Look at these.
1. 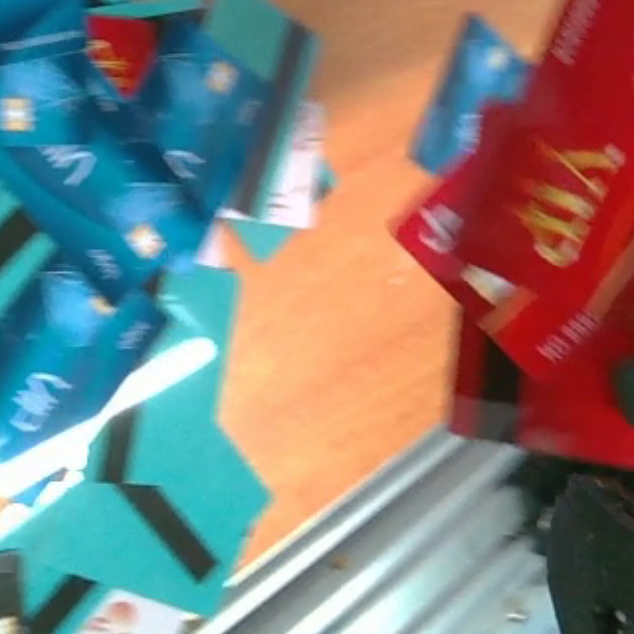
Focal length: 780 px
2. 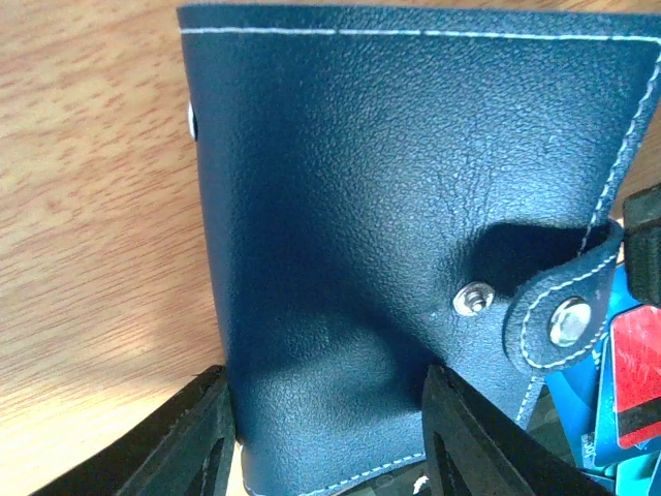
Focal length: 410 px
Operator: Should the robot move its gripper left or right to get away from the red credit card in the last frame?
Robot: left
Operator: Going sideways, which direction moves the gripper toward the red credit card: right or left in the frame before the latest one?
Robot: left
